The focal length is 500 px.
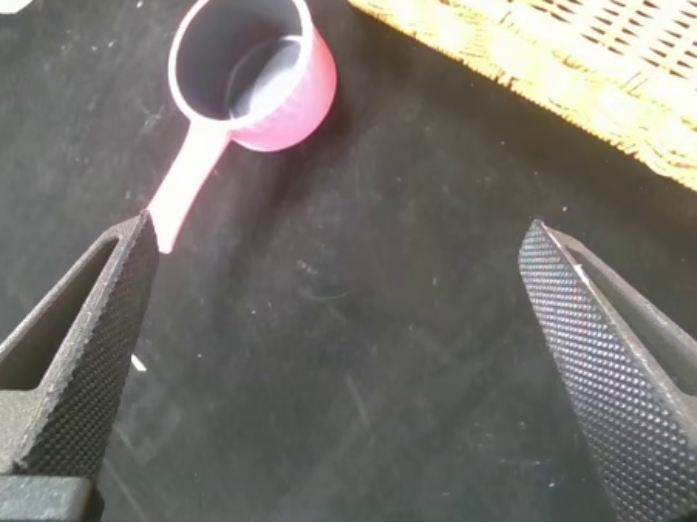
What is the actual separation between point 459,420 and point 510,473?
0.106 ft

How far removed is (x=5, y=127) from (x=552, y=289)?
1.469ft

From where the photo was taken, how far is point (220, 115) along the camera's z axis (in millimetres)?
319

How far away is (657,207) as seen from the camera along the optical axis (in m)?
0.245

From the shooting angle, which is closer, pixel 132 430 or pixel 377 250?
pixel 377 250

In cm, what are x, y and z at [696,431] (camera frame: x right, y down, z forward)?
(5.0, 2.5, 7.7)

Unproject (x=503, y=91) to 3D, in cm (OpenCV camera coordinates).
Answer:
(8.1, -9.0, 27.4)

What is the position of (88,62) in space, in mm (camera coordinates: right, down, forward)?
(-203, -156, 373)

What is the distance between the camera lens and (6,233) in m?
0.377

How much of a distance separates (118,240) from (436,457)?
205 mm

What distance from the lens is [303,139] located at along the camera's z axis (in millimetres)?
307

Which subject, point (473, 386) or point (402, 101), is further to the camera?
point (402, 101)

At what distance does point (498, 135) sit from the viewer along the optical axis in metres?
0.271

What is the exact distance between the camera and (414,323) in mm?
272

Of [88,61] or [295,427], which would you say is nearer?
[295,427]

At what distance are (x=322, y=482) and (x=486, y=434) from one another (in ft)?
0.302

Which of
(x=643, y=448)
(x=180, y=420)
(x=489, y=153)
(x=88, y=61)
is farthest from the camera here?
(x=88, y=61)

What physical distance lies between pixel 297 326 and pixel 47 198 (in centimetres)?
23.4

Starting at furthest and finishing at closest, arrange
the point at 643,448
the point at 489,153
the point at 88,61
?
the point at 88,61
the point at 489,153
the point at 643,448

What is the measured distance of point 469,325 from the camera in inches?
10.37

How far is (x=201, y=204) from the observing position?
1.063 ft

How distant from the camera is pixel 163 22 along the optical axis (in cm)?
35.6

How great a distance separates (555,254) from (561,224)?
0.151 metres
